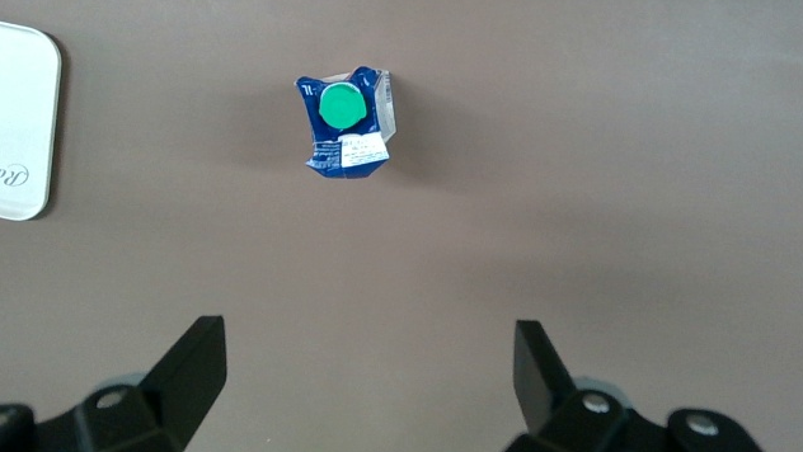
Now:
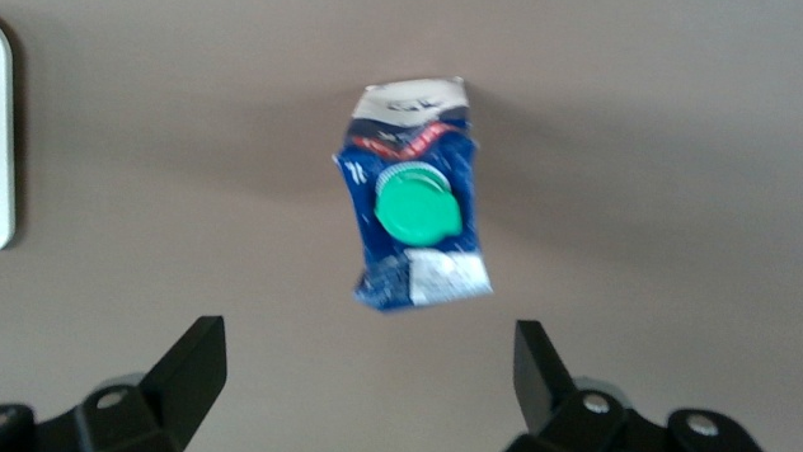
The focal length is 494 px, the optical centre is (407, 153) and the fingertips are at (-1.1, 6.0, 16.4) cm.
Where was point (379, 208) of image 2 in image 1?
[321, 108]
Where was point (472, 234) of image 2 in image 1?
[374, 122]
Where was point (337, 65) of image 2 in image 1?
[298, 64]
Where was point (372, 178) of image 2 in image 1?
[317, 92]
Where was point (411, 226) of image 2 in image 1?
[340, 117]
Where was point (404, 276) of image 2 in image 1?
[337, 152]
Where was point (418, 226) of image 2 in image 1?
[343, 117]
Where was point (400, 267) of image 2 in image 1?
[335, 147]
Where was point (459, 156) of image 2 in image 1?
[366, 82]
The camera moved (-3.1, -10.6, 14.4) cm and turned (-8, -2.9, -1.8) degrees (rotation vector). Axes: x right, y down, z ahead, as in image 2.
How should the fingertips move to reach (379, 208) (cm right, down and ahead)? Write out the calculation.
In image 1: (321, 108)
Lens distortion: small
Corrected for the turn = (321, 108) rotated by (8, 2.9, 1.8) degrees = (347, 35)
Parallax in y = 35 − 208 = -173 px
Pixels from centre = 35 − 153 = -118 px
Depth = (focal length × move down − pixels from centre × move ahead) / parallax = (494 × (-10.6) − (-118) × 14.4) / (-173) = (-5236.4 − (-1699.2)) / (-173) = -3537.2 / (-173) = 20.4 cm
Right of the camera = (x − centre x) × depth / focal length = (379 − 407) × 20.4 / 494 = -1.2 cm
Down from the camera = (y − centre y) × depth / focal length = (208 − 153) × 20.4 / 494 = 2.3 cm
Offset = (right, down, depth) − fingertips = (-1.2, 2.3, 20.4) − (-1.1, 6.0, 16.4) = (-0.1, -3.7, 4.0) cm
If I closed now, would that point be between the fingertips? no
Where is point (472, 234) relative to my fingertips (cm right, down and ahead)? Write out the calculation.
In image 1: (374, 122)
Lens distortion: small
Corrected for the turn = (374, 122) rotated by (8, 2.9, 1.8) degrees = (401, 51)
Parallax in y = 51 − 234 = -183 px
Pixels from centre = 51 − 153 = -102 px
Depth = (focal length × move down − pixels from centre × move ahead) / parallax = (494 × (-10.6) − (-102) × 14.4) / (-183) = (-5236.4 − (-1468.8)) / (-183) = -3767.6 / (-183) = 20.6 cm
Right of the camera = (x − centre x) × depth / focal length = (472 − 407) × 20.6 / 494 = 2.7 cm
Down from the camera = (y − centre y) × depth / focal length = (234 − 153) × 20.6 / 494 = 3.4 cm
Offset = (right, down, depth) − fingertips = (2.7, 3.4, 20.6) − (-1.1, 6.0, 16.4) = (3.8, -2.6, 4.2) cm
If I closed now, would that point be between the fingertips? no
